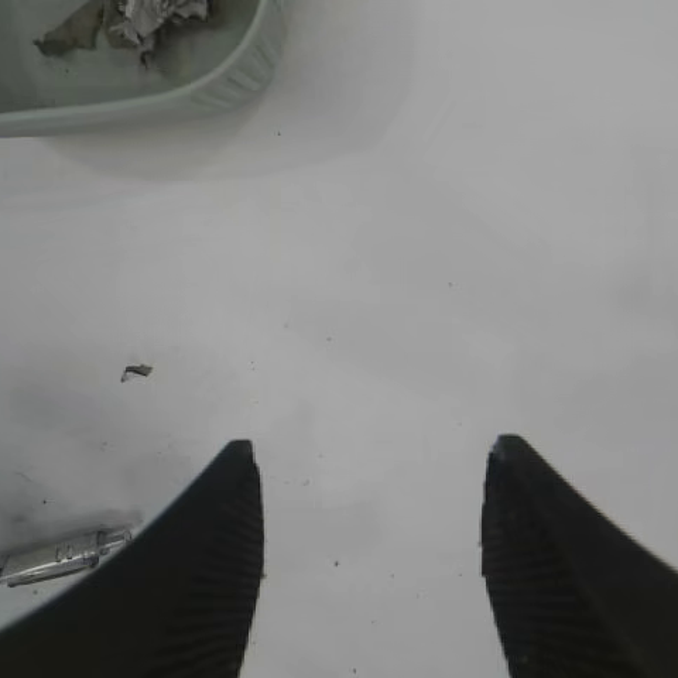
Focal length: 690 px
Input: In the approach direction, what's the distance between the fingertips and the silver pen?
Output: Approx. 13.4 cm.
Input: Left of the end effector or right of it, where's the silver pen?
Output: It's left for the silver pen.
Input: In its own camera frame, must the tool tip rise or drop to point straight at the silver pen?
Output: Should be down.
